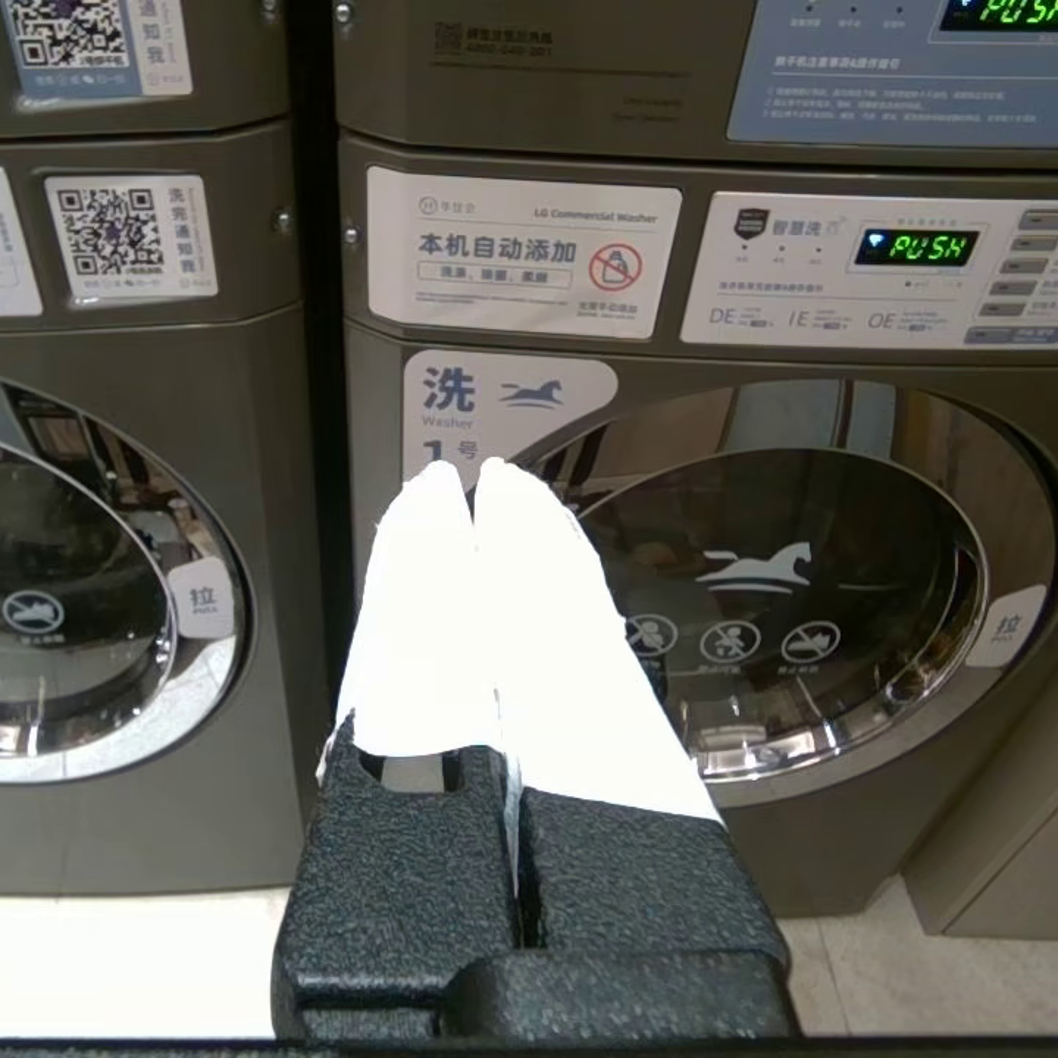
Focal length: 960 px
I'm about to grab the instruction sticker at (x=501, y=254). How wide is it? Close to 10.1 cm.
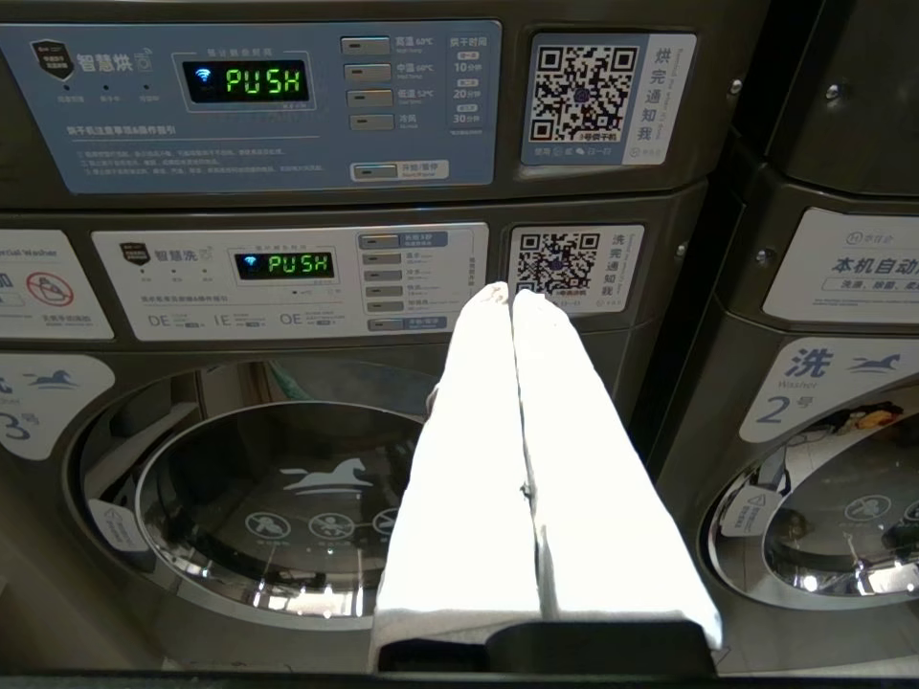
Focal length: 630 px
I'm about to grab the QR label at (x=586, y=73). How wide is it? Close to 6.4 cm.
